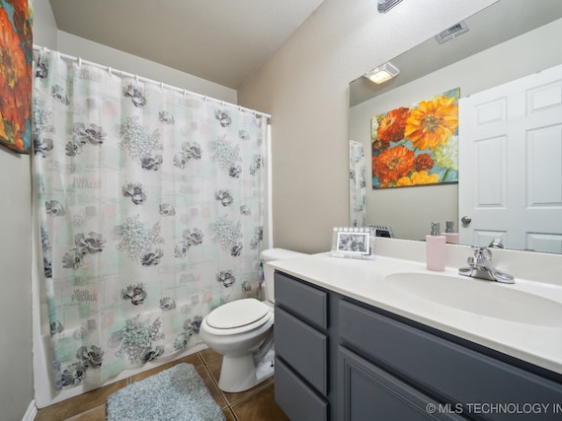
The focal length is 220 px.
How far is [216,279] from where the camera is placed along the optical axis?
5.77 ft

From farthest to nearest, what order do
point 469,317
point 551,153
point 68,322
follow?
point 68,322 > point 551,153 > point 469,317

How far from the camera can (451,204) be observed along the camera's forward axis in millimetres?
944

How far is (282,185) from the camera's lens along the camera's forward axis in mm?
1902

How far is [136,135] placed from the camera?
4.85ft

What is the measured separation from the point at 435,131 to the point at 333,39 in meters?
0.93

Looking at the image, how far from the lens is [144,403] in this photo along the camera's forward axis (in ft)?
4.01

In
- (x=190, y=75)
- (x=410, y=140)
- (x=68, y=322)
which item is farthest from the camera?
(x=190, y=75)

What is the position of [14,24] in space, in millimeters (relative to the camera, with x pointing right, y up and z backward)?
(-1027, 722, -898)

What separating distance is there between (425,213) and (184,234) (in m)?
1.52

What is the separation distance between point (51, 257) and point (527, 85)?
7.52 feet

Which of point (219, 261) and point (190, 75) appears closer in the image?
point (219, 261)

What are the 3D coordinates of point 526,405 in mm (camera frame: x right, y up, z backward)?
(455, -360, -390)

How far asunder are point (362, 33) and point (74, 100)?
1699 millimetres

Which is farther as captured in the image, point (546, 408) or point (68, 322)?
point (68, 322)

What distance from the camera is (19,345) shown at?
1.06 m

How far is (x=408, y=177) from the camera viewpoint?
3.60 ft

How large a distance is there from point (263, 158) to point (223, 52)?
959mm

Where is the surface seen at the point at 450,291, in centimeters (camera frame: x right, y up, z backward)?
(65, -31, -82)

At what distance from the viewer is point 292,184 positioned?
1.79 m

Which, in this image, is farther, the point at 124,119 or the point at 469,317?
the point at 124,119

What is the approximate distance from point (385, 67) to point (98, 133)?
66.4 inches

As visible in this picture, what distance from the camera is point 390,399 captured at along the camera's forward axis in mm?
610
